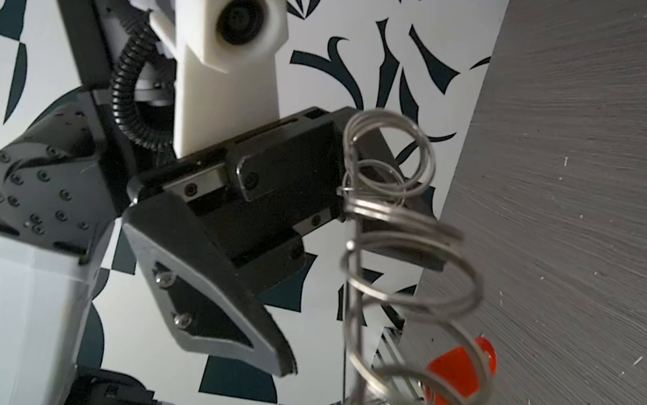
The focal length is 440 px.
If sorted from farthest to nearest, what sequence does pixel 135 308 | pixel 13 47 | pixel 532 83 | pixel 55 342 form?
pixel 135 308 > pixel 13 47 > pixel 532 83 > pixel 55 342

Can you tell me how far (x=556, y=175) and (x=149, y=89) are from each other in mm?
405

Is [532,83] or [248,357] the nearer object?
[248,357]

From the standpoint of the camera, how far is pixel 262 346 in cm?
15.2

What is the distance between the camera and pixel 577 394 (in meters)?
0.362

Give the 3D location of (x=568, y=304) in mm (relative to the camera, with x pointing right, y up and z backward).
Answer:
(235, -92, -398)

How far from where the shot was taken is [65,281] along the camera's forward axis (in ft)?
1.000

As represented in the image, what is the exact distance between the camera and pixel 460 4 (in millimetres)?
713

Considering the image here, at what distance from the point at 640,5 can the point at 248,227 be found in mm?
436

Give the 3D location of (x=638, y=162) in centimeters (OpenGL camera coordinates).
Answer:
(27.8, 3.3, -35.9)

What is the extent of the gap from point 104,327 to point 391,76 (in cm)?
57.2

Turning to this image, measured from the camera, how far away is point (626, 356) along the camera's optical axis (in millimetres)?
324

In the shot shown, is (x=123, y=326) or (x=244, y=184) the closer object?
(x=244, y=184)

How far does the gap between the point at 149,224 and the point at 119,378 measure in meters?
0.318

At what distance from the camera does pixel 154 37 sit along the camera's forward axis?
0.232 metres

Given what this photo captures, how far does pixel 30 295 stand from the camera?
1.015ft

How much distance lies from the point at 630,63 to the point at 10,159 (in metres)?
0.492

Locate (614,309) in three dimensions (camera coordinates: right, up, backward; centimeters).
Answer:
(24.8, -8.5, -34.7)

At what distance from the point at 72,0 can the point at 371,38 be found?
20.92 inches

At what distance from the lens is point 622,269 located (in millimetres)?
349

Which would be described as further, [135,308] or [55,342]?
[135,308]

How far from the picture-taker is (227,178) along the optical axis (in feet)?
0.687

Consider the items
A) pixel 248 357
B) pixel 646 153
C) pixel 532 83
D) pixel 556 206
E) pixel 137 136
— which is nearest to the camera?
pixel 248 357
